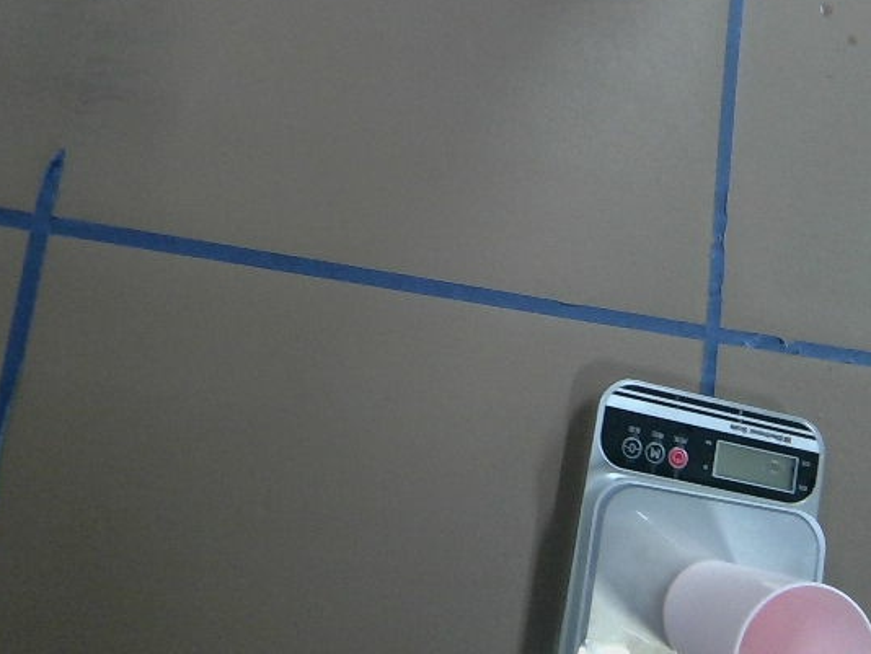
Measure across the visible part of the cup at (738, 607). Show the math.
True size ~ 9.7 cm
Endpoints: (664, 607), (858, 607)
Size in pixels = 858 - 664 = 194 px
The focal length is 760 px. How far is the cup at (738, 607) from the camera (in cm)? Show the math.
Distance = focal length * true size / size in pixels = 760 * 9.7 / 194 = 38.0 cm
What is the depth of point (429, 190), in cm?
45.3
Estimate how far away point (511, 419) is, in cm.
44.8
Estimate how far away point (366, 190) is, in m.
0.446
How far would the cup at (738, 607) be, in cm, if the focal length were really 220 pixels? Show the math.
Distance = focal length * true size / size in pixels = 220 * 9.7 / 194 = 11.0 cm
